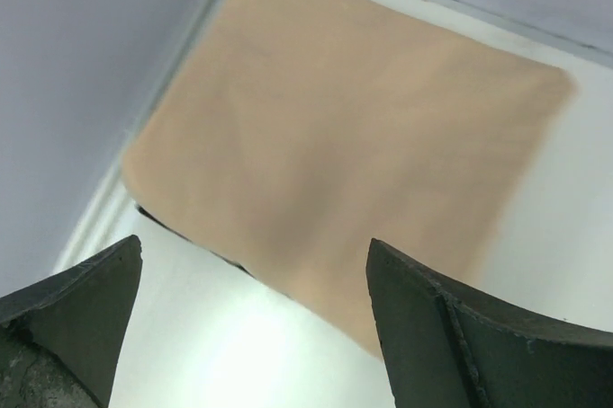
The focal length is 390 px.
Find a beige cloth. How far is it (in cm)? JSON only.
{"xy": [346, 128], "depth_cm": 30.5}
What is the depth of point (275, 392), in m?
0.32
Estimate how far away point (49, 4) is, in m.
0.26
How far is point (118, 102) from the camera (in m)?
0.36
